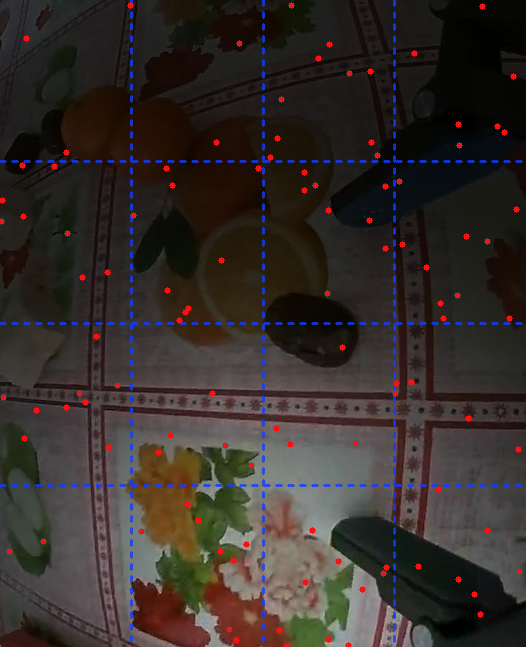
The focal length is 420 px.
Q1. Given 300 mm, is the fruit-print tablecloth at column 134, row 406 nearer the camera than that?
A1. Yes.

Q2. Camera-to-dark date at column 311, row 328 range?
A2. About 113 mm.

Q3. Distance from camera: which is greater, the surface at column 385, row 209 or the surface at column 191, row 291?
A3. The surface at column 191, row 291.

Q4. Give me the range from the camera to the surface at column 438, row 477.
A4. About 107 mm.

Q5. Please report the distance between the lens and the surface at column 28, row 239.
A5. About 196 mm.

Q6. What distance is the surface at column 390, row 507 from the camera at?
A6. About 111 mm.

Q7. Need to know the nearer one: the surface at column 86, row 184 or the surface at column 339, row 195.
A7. The surface at column 339, row 195.

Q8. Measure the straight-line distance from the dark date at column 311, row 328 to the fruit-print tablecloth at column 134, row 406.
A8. About 80 mm.

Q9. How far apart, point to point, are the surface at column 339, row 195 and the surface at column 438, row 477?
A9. About 84 mm.

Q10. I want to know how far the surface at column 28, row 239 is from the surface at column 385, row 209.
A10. About 181 mm.

